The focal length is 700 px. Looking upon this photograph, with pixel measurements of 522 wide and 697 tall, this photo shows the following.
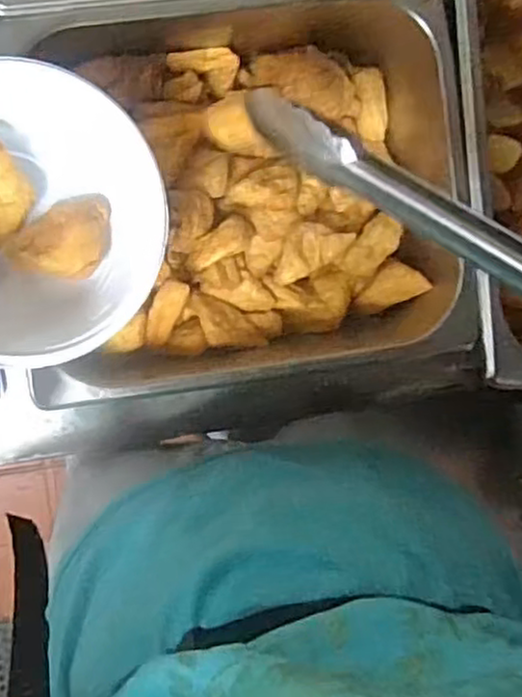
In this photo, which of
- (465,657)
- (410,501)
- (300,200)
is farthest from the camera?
(300,200)

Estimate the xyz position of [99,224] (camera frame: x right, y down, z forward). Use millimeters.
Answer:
(-103, -80, 432)

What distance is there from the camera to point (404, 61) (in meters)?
0.560

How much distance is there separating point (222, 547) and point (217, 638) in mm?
58

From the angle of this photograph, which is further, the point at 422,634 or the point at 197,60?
the point at 197,60

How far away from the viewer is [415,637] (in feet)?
1.108

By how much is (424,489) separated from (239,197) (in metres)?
0.243

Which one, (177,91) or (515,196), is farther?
(515,196)

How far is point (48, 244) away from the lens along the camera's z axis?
16.16 inches

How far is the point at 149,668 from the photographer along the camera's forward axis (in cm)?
34.3

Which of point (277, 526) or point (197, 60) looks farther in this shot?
point (197, 60)

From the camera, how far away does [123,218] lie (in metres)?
0.439

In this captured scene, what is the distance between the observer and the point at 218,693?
1.037ft

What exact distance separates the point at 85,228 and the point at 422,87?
304 millimetres

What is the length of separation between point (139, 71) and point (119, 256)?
0.526 feet

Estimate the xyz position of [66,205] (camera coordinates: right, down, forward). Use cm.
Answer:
(-12.4, -9.2, 43.1)

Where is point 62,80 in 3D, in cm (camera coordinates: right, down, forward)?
(-11.6, -15.7, 38.7)

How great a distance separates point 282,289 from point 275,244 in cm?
3.6

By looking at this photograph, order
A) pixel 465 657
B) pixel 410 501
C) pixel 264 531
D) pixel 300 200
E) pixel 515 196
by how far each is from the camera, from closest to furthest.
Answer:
pixel 465 657 < pixel 264 531 < pixel 410 501 < pixel 300 200 < pixel 515 196

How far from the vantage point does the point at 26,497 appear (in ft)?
4.307

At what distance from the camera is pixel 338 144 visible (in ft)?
1.256

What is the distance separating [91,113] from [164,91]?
12.8cm

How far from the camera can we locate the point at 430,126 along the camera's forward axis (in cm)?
56.6
